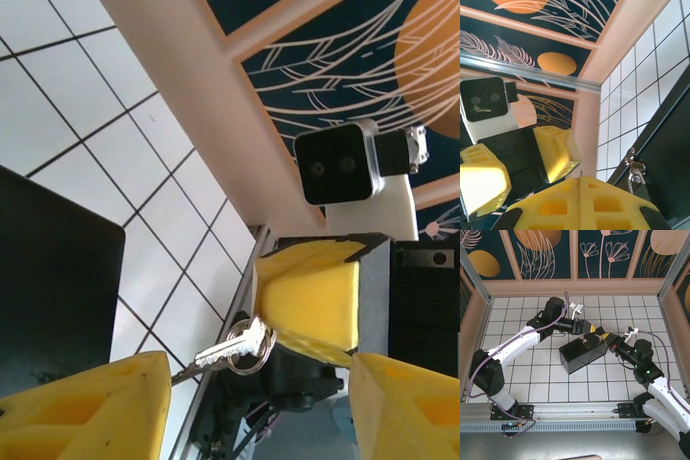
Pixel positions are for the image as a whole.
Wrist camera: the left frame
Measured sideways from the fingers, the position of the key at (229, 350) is 1.0cm to the left.
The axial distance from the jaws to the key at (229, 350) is 3.4cm.
